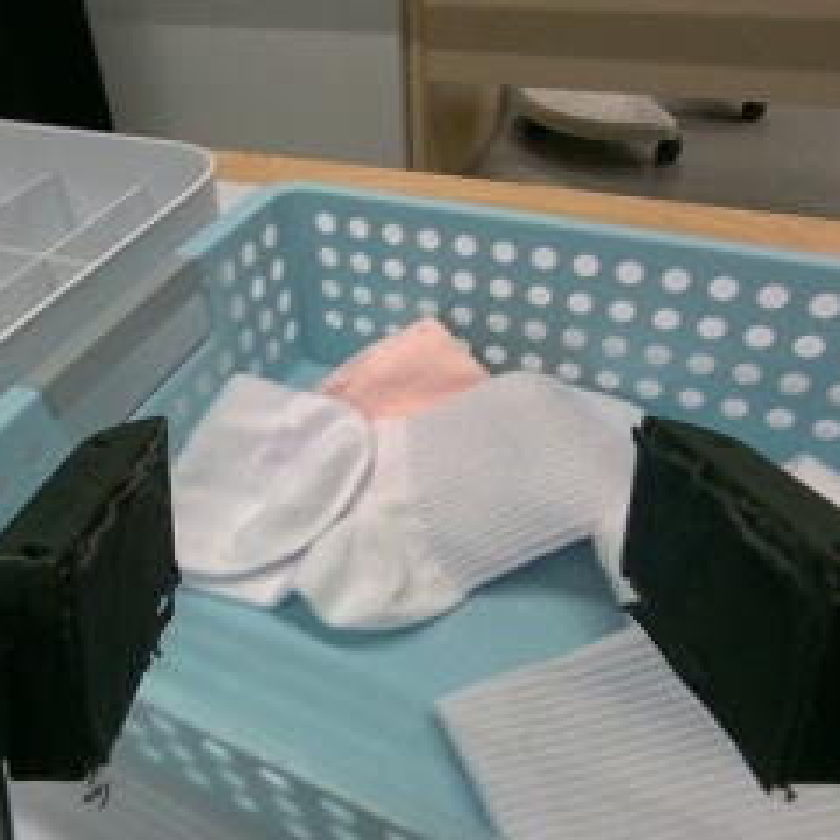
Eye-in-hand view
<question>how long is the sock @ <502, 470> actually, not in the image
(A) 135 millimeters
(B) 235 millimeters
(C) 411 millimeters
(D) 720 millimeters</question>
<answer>A</answer>
